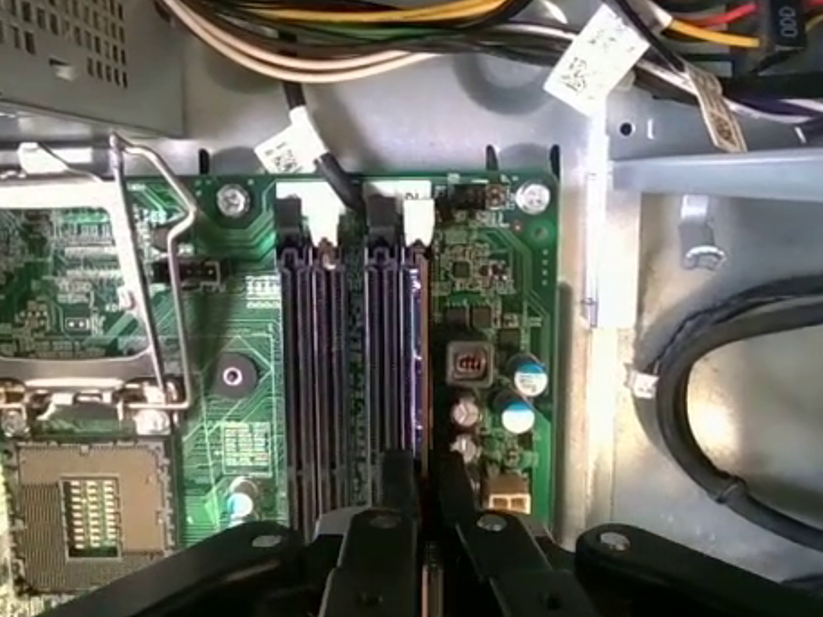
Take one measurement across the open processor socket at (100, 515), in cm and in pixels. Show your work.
Physical size ~ 4.1 cm
Edges: (16, 519), (173, 513)
Size in the image = sqrt((173 - 16)**2 + (519 - 513)**2) = 157 px
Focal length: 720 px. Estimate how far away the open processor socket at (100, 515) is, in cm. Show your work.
Depth = focal length * physical size / size in the image = 720 * 4.1 / 157 = 18.8 cm
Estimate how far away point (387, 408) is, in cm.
16.2
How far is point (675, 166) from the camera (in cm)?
13.4
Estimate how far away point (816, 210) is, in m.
0.184
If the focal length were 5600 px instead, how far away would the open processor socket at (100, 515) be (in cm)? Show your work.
Depth = focal length * physical size / size in the image = 5600 * 4.1 / 157 = 146.2 cm
